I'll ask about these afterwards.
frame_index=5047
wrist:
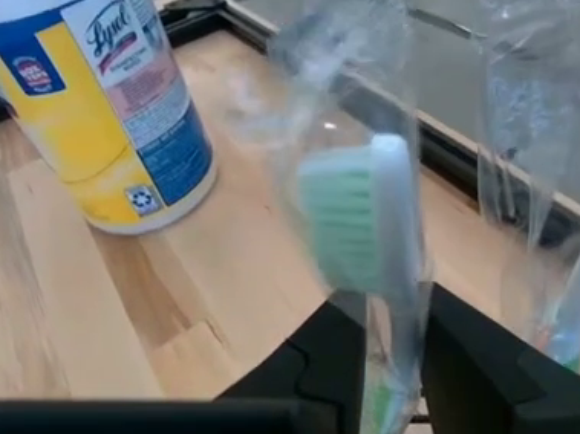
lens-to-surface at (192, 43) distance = 59.5 centimetres
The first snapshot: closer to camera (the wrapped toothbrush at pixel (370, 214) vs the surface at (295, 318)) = The wrapped toothbrush at pixel (370, 214)
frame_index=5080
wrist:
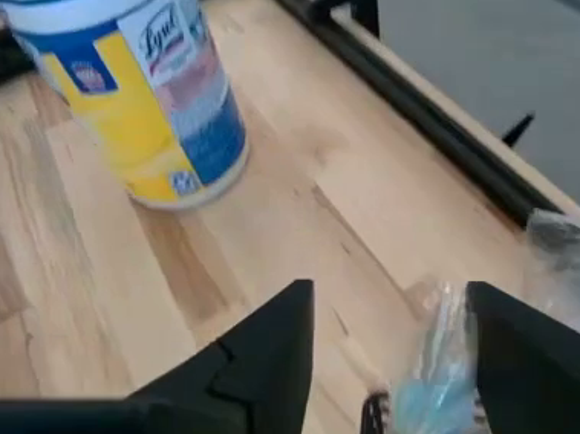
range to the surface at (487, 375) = 8.8 centimetres
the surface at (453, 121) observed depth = 37.7 centimetres
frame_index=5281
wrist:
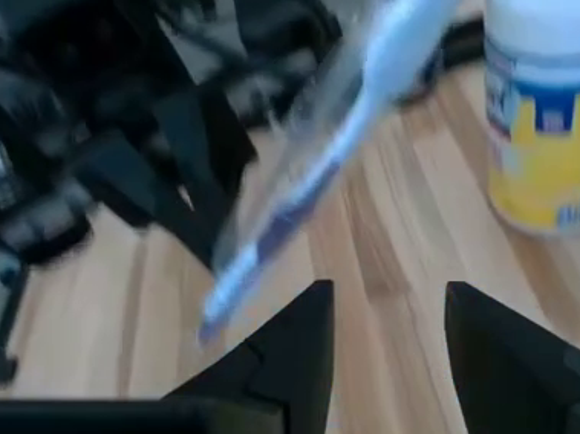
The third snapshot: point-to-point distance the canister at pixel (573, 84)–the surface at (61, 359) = 49.1 centimetres
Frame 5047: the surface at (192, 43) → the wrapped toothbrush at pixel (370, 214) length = 56.9 centimetres
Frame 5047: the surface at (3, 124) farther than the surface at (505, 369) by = 48.3 centimetres
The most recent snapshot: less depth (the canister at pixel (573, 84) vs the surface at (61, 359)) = The canister at pixel (573, 84)
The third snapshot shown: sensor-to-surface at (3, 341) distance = 53.6 centimetres
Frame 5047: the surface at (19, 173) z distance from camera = 47.2 centimetres
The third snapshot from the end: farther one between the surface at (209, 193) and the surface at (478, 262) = The surface at (209, 193)
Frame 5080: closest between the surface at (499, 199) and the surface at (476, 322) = The surface at (476, 322)
